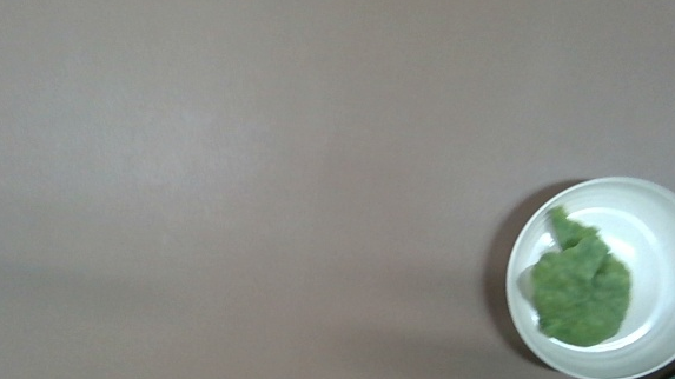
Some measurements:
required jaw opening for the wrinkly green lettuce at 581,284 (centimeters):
10
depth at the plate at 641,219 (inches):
18
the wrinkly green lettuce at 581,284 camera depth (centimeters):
43
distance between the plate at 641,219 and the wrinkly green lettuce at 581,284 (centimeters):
9
